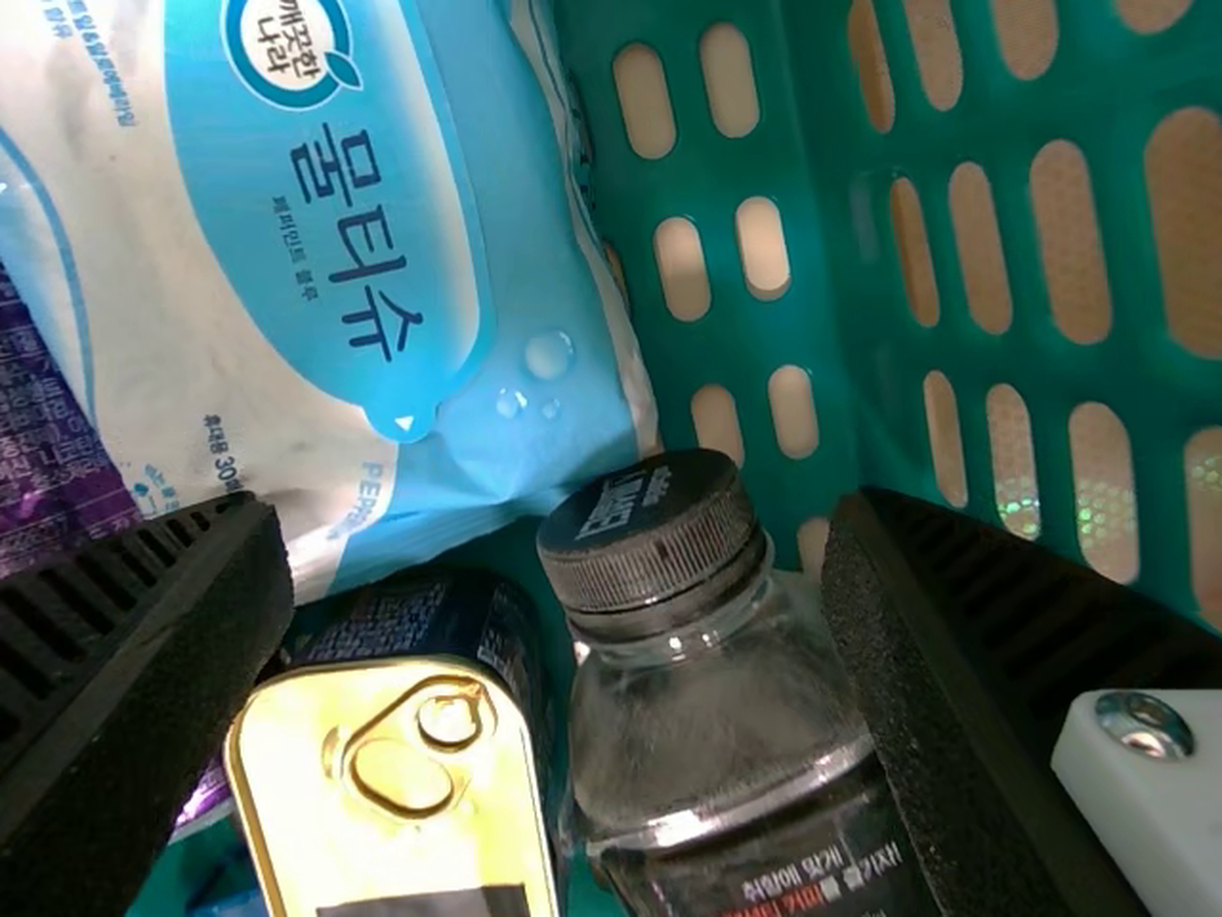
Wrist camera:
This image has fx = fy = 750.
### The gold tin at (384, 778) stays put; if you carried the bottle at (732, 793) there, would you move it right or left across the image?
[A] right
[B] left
[B] left

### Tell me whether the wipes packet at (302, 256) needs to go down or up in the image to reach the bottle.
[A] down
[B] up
[A] down

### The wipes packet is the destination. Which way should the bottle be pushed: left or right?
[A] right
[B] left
[B] left

